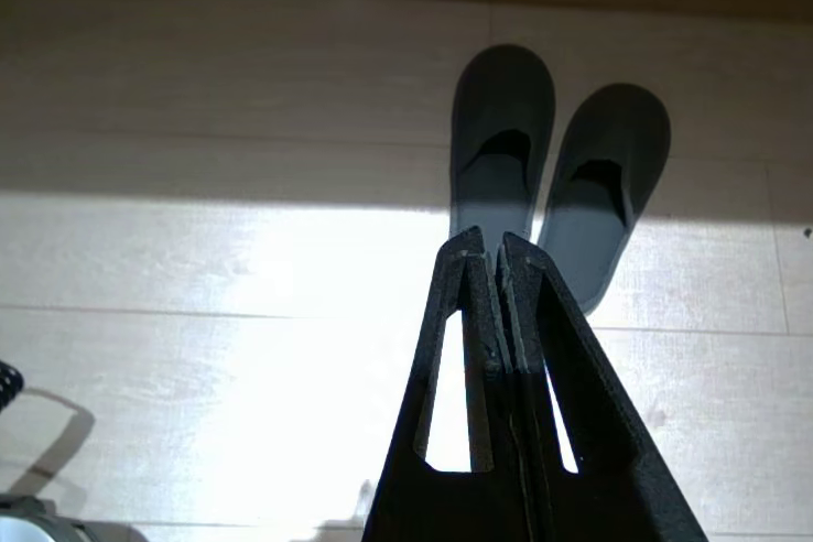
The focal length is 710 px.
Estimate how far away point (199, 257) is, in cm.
71.3
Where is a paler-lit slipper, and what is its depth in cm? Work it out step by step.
Location: (613, 156)
Edge pixels: (555, 173), (641, 213)
Size in the image = sqrt((641 - 555)^2 + (213 - 173)^2) = 95 px
Physical size: about 9.9 cm
Depth = focal length * physical size / size in the image = 710 * 9.9 / 95 = 74.0 cm
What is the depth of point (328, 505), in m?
0.651
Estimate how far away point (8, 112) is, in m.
0.746
